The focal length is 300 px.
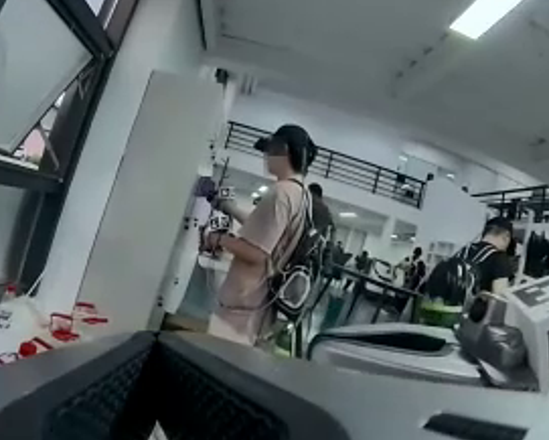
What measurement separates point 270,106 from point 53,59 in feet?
18.086

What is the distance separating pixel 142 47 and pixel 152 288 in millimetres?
1396

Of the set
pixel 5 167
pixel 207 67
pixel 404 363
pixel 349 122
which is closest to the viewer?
pixel 404 363

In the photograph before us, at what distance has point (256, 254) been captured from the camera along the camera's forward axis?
1.280 m

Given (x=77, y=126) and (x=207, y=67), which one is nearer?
(x=77, y=126)

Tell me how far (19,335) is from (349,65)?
3343 millimetres

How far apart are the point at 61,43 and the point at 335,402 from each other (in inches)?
66.26

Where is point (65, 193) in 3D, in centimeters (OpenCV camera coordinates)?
(-109.9, -12.2, 136.8)

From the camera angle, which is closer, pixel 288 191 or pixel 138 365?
pixel 138 365

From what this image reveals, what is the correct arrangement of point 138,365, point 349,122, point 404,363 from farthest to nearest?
point 349,122, point 404,363, point 138,365

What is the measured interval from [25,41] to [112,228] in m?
1.012

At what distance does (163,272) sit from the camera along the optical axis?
1.476 m

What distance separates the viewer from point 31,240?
4.326 ft

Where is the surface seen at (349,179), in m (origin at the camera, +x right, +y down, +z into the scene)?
(1.615, -0.837, 6.802)

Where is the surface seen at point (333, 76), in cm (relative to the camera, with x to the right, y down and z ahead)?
(67.4, -145.5, 309.6)

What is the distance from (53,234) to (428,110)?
3.621m

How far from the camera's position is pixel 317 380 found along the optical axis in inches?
3.40

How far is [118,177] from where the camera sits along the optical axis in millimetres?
1441

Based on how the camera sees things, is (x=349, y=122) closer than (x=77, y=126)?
No

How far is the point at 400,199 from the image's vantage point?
681.7cm

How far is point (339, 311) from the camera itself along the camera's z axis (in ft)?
14.295

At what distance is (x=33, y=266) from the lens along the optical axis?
131.9 cm

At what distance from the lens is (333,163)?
6.727 metres
